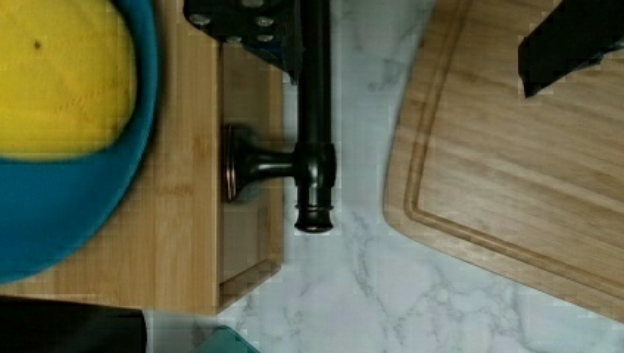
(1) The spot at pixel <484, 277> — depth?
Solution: That's 13.5 inches.
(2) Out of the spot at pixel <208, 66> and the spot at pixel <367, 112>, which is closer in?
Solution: The spot at pixel <208, 66>, by the look of it.
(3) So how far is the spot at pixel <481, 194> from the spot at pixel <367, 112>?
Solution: About 4.2 inches apart.
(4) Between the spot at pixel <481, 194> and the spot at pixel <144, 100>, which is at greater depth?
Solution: My answer is the spot at pixel <481, 194>.
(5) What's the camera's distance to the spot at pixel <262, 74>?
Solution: It's about 13.2 inches away.
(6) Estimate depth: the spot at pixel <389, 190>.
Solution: 13.4 inches from the camera.
